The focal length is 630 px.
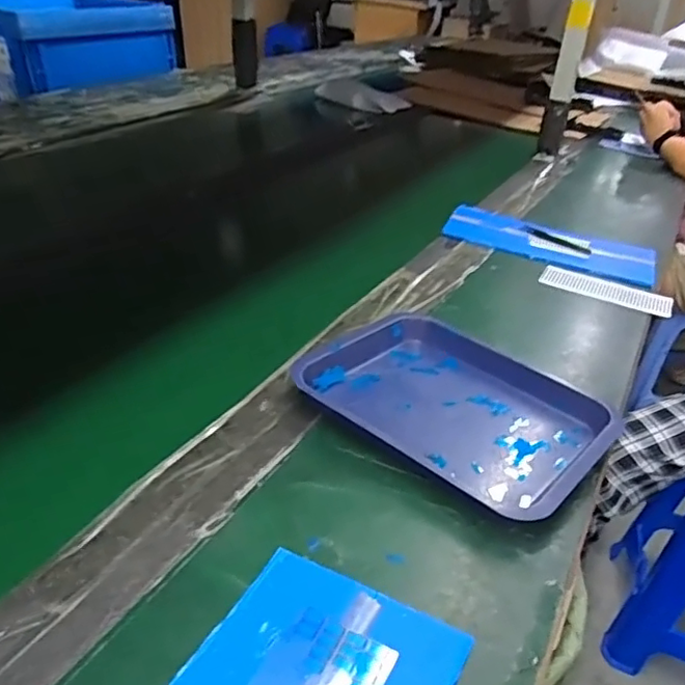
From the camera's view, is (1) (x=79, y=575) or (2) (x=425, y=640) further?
(1) (x=79, y=575)

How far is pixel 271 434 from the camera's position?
57.5 centimetres

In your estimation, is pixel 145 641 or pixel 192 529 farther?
pixel 192 529

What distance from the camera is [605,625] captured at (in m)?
1.203

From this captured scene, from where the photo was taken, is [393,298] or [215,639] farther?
[393,298]

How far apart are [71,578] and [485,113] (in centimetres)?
190.9

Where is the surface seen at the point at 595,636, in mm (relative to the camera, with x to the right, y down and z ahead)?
(522, 608, 1180)

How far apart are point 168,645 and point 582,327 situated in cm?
67.0

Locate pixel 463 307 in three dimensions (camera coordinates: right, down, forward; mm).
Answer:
(167, -41, 864)

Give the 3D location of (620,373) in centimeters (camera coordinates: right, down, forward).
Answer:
(34.1, 4.1, 75.1)

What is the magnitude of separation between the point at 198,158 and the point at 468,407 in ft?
4.705

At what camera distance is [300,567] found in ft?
1.437

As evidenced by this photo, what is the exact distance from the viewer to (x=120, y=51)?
249.3cm

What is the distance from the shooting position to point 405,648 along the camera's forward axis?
385 mm

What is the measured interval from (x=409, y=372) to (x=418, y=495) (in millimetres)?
186

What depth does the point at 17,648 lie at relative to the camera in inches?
15.06

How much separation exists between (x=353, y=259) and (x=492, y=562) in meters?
2.121

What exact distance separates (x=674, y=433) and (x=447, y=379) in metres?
0.570

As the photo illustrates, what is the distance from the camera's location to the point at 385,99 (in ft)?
6.205

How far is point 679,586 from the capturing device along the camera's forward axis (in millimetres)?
1107

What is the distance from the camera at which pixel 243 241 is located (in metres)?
2.133

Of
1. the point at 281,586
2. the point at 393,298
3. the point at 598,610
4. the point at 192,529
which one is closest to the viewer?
the point at 281,586

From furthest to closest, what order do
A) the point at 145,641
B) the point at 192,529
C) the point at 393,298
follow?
1. the point at 393,298
2. the point at 192,529
3. the point at 145,641
